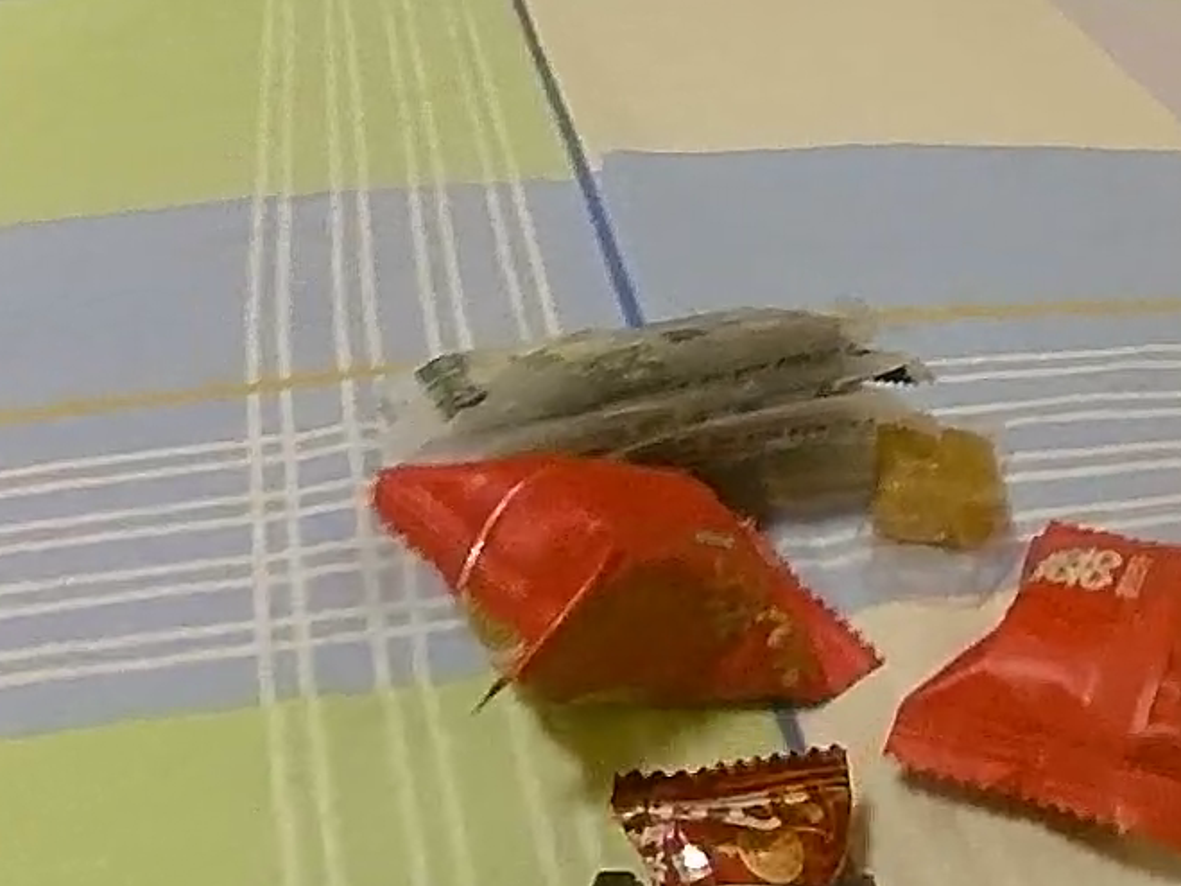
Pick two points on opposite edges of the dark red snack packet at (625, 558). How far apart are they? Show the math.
Physical span ≈ 3.3 cm
Edges: (623, 699), (627, 463)
Apparent span = √((627 − 623)² + (699 − 463)²) = 236 px
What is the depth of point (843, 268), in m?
0.284
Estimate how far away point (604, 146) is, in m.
0.312
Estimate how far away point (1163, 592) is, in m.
0.190
